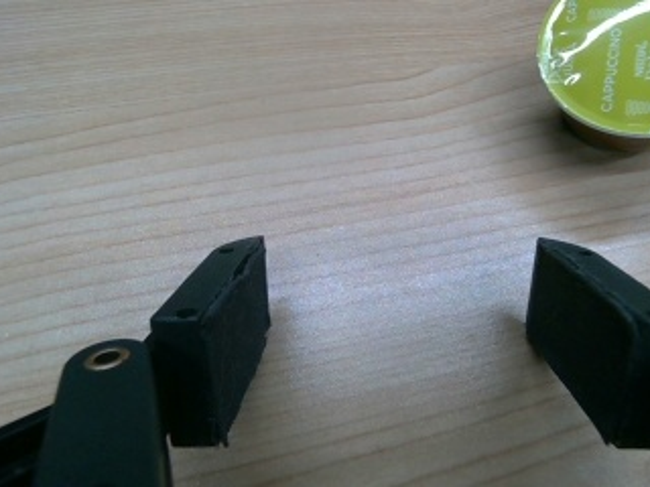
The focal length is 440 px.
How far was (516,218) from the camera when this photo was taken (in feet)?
0.395

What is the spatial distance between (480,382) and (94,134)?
0.136m

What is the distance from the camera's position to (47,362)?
109 mm

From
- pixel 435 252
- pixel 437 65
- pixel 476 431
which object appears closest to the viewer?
pixel 476 431

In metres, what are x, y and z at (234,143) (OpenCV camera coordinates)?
(-0.028, -0.031, 0.140)

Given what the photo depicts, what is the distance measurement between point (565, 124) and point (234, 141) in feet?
0.348

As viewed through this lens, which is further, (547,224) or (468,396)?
(547,224)

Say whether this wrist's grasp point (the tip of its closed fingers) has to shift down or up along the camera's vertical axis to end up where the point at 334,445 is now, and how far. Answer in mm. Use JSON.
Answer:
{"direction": "down", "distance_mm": 36}

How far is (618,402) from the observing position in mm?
61

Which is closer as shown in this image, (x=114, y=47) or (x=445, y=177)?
(x=445, y=177)

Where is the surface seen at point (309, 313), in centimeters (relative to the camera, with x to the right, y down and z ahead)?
(-0.4, 1.8, 11.1)

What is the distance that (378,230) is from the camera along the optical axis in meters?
0.121

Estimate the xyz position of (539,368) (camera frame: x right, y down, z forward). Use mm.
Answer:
(51, 29, 100)

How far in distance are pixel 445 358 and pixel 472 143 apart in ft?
0.227

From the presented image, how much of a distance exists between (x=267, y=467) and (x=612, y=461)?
0.240 feet

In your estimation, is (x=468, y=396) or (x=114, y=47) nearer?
(x=468, y=396)

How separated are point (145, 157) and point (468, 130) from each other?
0.101 meters

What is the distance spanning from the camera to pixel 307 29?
0.545ft

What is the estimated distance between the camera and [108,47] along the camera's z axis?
16.7 cm

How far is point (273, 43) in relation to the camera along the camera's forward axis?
0.163 m

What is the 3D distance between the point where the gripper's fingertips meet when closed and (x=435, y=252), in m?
0.014

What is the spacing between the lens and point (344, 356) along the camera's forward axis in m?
0.105

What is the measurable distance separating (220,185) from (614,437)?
0.111m

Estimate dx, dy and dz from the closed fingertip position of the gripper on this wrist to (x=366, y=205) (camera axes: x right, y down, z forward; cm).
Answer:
(-0.6, -1.8, 1.3)

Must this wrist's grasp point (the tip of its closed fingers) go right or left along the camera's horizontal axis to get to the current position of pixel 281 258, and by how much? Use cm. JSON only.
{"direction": "left", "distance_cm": 3.0}

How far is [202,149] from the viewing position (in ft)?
0.458

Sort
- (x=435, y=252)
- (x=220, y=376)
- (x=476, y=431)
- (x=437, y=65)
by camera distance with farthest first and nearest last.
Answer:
(x=437, y=65), (x=435, y=252), (x=476, y=431), (x=220, y=376)
